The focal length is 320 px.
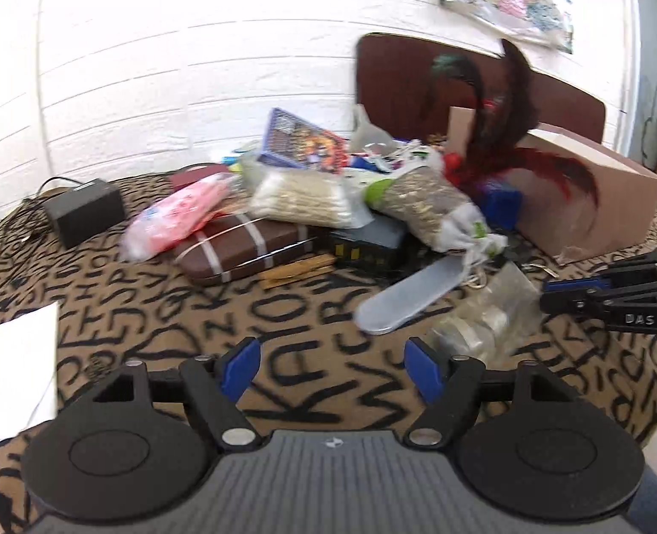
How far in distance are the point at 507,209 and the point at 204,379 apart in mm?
263

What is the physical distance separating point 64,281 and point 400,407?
0.246 m

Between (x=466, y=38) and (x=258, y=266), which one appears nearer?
(x=258, y=266)

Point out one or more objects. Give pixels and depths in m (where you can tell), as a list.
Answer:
- black adapter (85, 211): 0.228 m
- bag (486, 317)

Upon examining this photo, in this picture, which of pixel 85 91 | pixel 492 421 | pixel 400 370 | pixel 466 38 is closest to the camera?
pixel 492 421

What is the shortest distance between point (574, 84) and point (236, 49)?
2.282ft

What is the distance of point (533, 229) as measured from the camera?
0.778 ft

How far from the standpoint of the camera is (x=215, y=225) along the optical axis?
0.195 m

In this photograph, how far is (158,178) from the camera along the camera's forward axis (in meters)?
0.372

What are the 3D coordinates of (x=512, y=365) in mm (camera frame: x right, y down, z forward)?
(94, 50, 140)

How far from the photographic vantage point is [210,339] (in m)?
0.151

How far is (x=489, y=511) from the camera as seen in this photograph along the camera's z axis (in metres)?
0.036

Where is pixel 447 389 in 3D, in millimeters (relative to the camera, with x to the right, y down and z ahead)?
(32, 33, 77)

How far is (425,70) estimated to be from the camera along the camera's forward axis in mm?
422

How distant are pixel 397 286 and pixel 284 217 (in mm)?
80

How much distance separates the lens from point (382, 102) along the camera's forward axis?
0.446m

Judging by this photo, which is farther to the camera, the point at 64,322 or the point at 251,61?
the point at 251,61

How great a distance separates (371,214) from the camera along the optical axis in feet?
0.737
